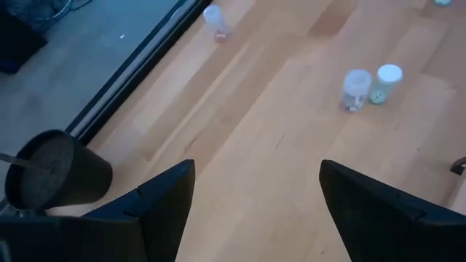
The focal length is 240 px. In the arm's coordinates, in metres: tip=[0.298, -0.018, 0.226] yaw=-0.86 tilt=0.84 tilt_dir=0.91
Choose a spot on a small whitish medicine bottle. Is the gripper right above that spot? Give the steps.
Small whitish medicine bottle: at (390, 72)
Going straight down, the gripper lands at: (280, 225)
Offset right in the image ≈ 0.155 m
Offset up in the image ≈ 0.171 m
Image right, in the arm's axes = (cos(yaw), sin(yaw)) = (cos(-0.86), sin(-0.86)) = (0.652, -0.758)
Image up, in the arm's axes = (-sin(yaw), cos(yaw)) = (0.758, 0.652)
Move = offset right · image right + offset up · image up = 0.155 · (0.652, -0.758) + 0.171 · (0.758, 0.652) = (0.231, -0.006) m
Target = tip + move = (0.298, -0.018) + (0.231, -0.006) = (0.529, -0.024) m
Length of the move = √(0.231² + (-0.006)²) = 0.231 m
Lined up (within 0.02 m)? 0.231 ≥ 0.02, so no
